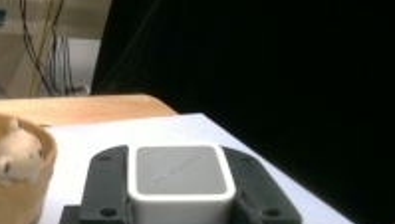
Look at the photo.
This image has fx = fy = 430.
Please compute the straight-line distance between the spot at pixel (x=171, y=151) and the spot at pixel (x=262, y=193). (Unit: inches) 1.1in.
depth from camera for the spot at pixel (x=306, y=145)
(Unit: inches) 52.6in.
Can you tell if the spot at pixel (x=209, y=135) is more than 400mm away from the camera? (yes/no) Yes.
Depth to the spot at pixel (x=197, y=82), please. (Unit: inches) 63.4in.
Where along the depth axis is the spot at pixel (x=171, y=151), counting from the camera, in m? 0.105m.
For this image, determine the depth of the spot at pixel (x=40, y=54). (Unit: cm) 160.9cm.
